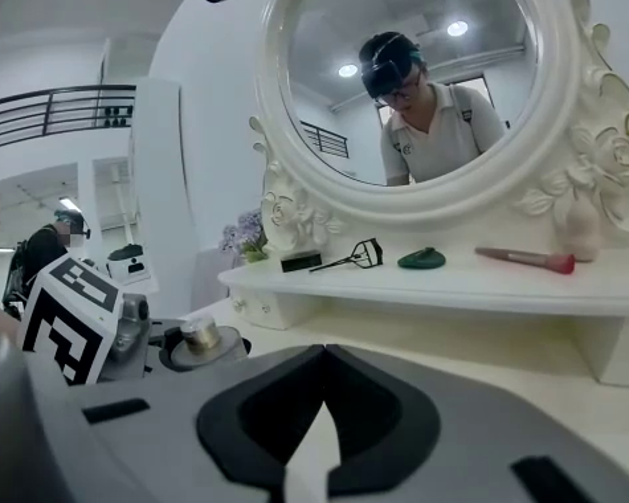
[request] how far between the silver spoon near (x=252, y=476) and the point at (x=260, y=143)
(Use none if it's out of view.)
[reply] none
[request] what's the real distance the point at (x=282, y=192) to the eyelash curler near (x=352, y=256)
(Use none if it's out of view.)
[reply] 211mm
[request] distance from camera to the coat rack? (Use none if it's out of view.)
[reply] none
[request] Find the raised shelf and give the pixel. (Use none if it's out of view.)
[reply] (x=490, y=293)
